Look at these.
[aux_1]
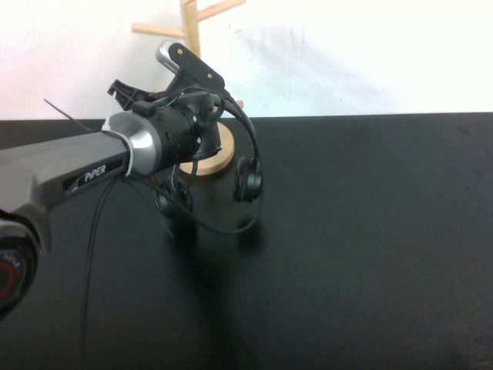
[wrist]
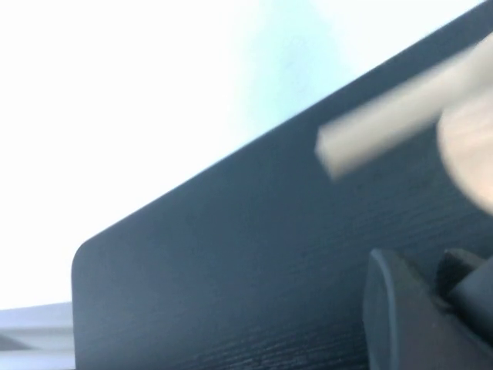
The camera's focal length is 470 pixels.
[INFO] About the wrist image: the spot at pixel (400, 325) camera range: 0.079 metres.
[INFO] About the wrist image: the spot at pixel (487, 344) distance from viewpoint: 0.089 metres.
